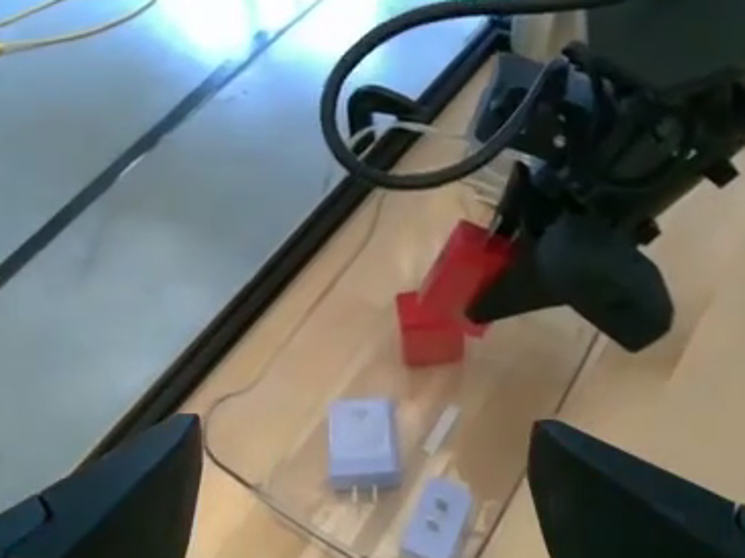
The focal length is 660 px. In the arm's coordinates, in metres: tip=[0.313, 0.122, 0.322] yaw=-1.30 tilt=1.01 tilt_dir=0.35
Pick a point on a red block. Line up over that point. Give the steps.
Red block: pixel (428, 332)
Going straight down, the gripper lands: below the picture
Error right in the picture ~ 0.041 m
Error up in the picture ~ 0.224 m
Picture right, in the arm's axes = (cos(yaw), sin(yaw)) = (cos(-1.30), sin(-1.30)) = (0.267, -0.964)
Picture up, in the arm's axes = (-sin(yaw), cos(yaw)) = (0.964, 0.267)
Move = error right * picture right + error up * picture up = 0.041 * (0.267, -0.964) + 0.224 * (0.964, 0.267) = (0.227, 0.020) m
Target = tip + move = (0.313, 0.122) + (0.227, 0.020) = (0.540, 0.142) m
Length of the move = sqrt(0.227**2 + 0.020**2) = 0.228 m
Already lined up (within 0.02 m)? 0.228 >= 0.02, so no
